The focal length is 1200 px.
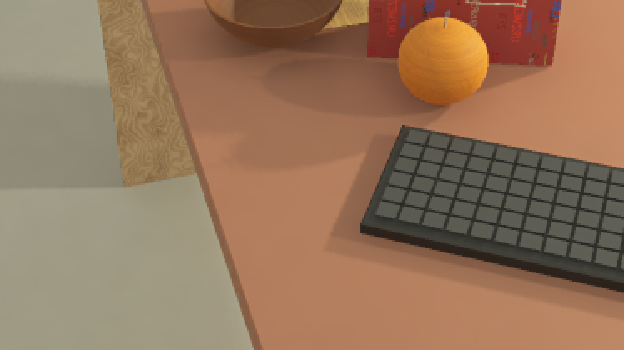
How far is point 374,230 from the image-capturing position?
0.958 metres

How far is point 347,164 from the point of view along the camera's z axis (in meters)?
1.030

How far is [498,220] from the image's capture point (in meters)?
0.957

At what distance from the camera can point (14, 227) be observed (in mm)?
2020

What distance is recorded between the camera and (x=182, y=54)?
1152 millimetres
